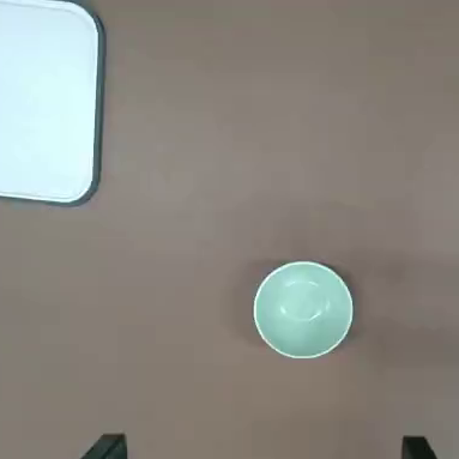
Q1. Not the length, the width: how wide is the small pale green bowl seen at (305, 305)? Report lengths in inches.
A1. My estimate is 4.8 inches.

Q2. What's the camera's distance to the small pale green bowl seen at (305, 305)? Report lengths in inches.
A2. The camera is 23.7 inches from the small pale green bowl seen at (305, 305).

